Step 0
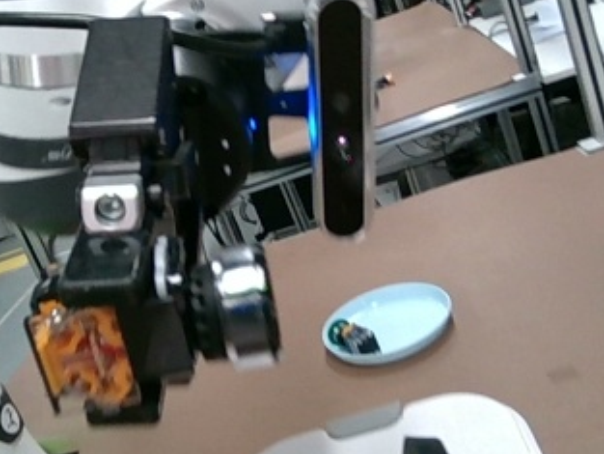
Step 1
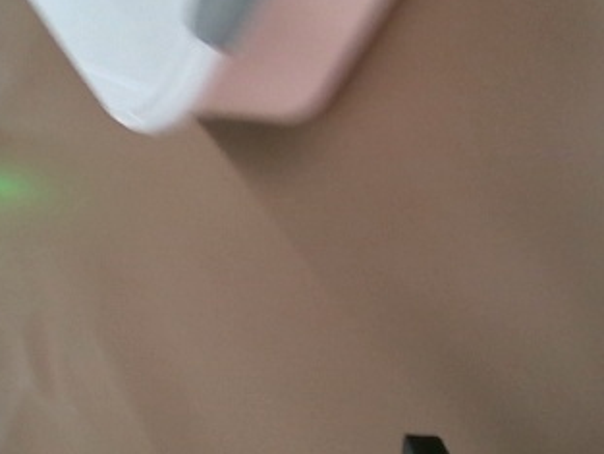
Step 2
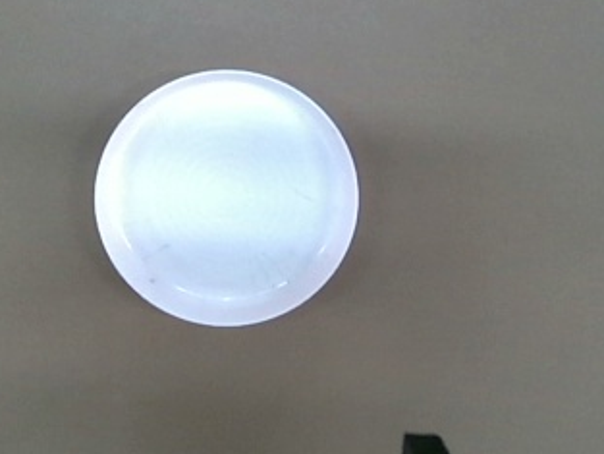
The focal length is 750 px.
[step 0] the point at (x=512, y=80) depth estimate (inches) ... 87.8
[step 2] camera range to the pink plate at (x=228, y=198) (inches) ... 21.2
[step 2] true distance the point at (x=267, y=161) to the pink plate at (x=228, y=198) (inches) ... 1.5
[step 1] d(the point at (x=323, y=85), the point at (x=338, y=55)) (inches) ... 1.0
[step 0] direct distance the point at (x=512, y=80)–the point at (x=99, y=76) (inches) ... 81.8
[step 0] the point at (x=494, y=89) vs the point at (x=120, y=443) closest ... point at (x=120, y=443)
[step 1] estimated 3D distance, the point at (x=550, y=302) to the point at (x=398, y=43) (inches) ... 7.7
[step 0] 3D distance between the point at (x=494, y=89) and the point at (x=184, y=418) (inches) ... 59.5
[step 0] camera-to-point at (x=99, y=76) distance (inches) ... 12.2
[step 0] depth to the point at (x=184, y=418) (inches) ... 41.4
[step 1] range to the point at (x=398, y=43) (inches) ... 20.0
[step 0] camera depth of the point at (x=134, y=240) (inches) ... 10.5
